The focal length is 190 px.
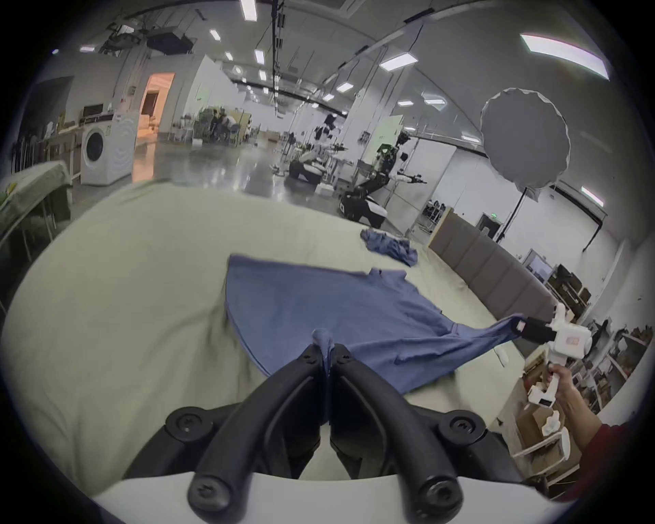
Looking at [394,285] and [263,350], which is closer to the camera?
[263,350]

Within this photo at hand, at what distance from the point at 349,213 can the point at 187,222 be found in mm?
2414

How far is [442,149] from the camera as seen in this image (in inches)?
94.38

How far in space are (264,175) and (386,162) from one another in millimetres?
2170

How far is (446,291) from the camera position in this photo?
0.841m

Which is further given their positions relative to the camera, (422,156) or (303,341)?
(422,156)

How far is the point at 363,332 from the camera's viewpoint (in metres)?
0.372

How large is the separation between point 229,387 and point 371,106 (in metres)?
6.927

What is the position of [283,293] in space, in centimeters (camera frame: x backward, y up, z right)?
(-42.0, -6.9, -9.7)

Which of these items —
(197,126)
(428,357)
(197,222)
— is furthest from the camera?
(197,126)

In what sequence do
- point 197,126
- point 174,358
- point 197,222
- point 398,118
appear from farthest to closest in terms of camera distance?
point 197,126 > point 398,118 > point 197,222 > point 174,358

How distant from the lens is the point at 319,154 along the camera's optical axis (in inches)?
156.60

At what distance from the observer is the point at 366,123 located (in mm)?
4996

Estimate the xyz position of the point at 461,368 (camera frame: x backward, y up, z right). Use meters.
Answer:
(-0.425, -0.313, 0.394)

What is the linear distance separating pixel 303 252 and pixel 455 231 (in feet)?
3.888

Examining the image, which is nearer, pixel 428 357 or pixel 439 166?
pixel 428 357

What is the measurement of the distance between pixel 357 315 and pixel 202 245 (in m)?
0.432

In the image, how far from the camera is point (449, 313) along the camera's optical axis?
0.667m

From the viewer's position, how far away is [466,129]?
5.553 meters

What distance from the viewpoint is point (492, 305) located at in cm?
88.0

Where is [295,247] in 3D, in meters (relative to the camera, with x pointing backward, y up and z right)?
(-0.620, 0.049, -0.102)

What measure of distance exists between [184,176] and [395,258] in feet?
9.321

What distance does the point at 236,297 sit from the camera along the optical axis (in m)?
0.358
